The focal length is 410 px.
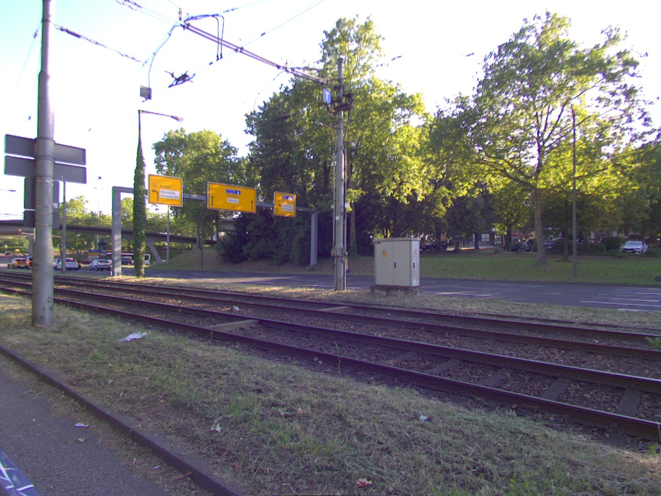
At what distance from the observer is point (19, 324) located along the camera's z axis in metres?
7.96

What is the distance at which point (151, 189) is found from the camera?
27.8m

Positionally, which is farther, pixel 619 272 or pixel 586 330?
pixel 619 272

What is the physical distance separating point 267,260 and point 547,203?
2851 centimetres

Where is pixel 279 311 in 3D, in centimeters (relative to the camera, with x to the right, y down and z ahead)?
(-140, 169, 1123)

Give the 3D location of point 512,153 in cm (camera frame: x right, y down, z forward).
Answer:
(1282, -652, 2951)

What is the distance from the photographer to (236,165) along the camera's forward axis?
46937 mm

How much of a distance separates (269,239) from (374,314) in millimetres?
41136

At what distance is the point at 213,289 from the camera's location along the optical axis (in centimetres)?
1744

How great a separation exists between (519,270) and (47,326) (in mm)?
28351

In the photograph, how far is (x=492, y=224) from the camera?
65262 mm

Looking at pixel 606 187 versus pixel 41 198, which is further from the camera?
pixel 606 187

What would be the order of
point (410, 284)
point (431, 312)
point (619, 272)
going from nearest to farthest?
point (431, 312) → point (410, 284) → point (619, 272)

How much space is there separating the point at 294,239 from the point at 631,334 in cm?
3869

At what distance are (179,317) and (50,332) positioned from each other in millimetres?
3616

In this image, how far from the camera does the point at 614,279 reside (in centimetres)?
2372

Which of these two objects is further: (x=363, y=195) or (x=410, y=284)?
(x=363, y=195)

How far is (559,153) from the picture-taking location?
1027 inches

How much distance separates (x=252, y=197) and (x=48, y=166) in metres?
26.4

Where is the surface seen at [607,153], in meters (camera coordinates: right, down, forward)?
(16.51, -5.50, 25.09)

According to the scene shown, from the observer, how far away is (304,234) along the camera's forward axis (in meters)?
42.6

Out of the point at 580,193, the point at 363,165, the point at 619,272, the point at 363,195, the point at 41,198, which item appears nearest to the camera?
the point at 41,198

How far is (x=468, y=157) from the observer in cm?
2578
